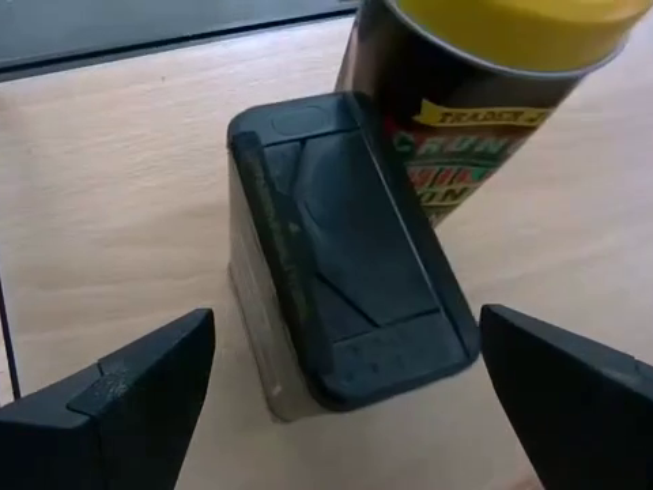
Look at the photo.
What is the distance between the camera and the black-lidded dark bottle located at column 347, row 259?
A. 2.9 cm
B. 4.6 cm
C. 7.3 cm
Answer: C
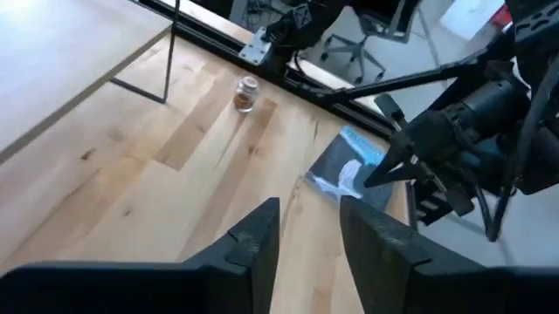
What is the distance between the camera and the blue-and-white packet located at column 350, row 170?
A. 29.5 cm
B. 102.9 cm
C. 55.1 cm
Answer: C
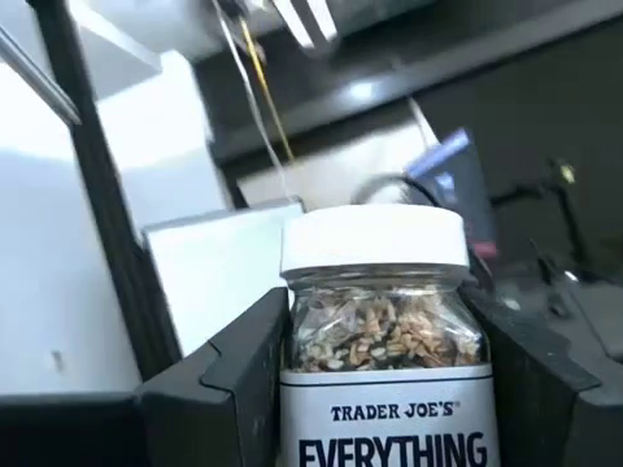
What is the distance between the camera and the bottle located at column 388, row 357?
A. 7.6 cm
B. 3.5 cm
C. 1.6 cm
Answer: A
